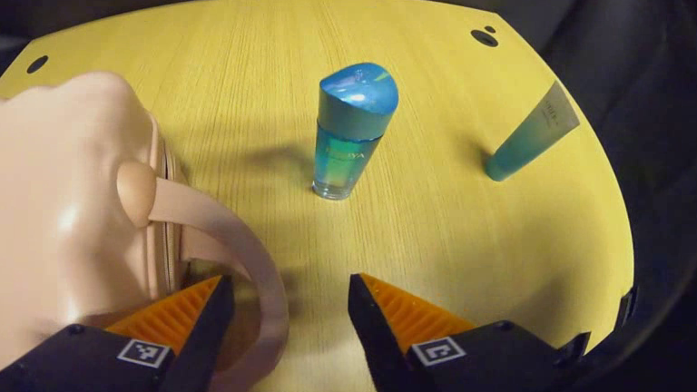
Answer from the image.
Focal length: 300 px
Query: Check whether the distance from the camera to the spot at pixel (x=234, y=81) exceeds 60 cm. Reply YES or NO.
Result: NO
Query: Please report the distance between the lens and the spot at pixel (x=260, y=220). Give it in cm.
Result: roughly 22.8 cm
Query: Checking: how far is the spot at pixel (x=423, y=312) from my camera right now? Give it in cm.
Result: roughly 10.7 cm
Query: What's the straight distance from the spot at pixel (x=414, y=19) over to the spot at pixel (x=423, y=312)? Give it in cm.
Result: roughly 46.0 cm
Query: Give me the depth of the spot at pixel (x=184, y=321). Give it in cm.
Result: roughly 8.9 cm
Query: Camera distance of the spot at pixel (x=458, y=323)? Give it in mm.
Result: roughly 95 mm
